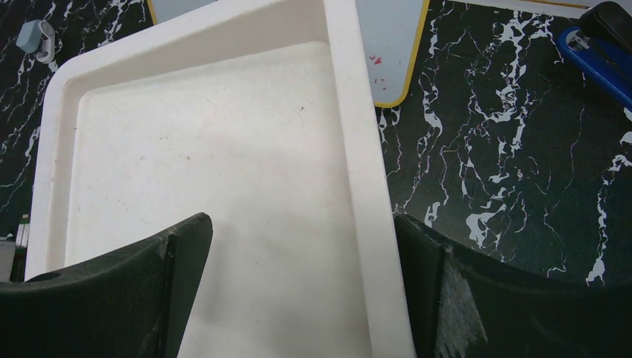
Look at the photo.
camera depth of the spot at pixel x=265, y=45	173 millimeters
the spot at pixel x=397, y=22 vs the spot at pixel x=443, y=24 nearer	The spot at pixel x=397, y=22
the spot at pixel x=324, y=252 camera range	148 millimeters
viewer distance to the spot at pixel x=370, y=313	111 millimeters
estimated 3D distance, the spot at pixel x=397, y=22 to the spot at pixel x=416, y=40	27 millimeters
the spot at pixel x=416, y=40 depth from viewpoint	335 millimeters
